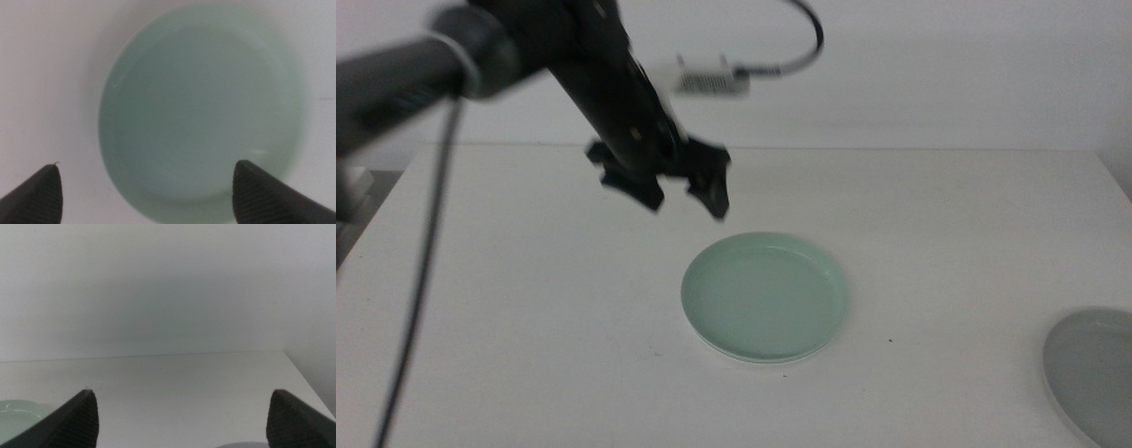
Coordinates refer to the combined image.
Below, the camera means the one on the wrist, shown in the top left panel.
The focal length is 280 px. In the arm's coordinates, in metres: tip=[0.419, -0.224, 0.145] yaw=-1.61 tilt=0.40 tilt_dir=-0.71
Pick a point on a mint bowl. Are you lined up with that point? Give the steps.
Mint bowl: pixel (198, 105)
Where the gripper would land: (109, 140)
Error right in the picture ≈ 0.080 m
Error up in the picture ≈ 0.024 m
Picture right, in the arm's axes = (cos(yaw), sin(yaw)) = (cos(-1.61), sin(-1.61)) = (-0.039, -0.999)
Picture up, in the arm's axes = (-sin(yaw), cos(yaw)) = (0.999, -0.039)
Move = error right × picture right + error up × picture up = 0.080 × (-0.039, -0.999) + 0.024 × (0.999, -0.039) = (0.021, -0.081) m
Target = tip + move = (0.419, -0.224) + (0.021, -0.081) = (0.440, -0.305) m
Length of the move = √(0.021² + (-0.081)²) = 0.084 m
Lined up (within 0.02 m)? 0.084 ≥ 0.02, so no
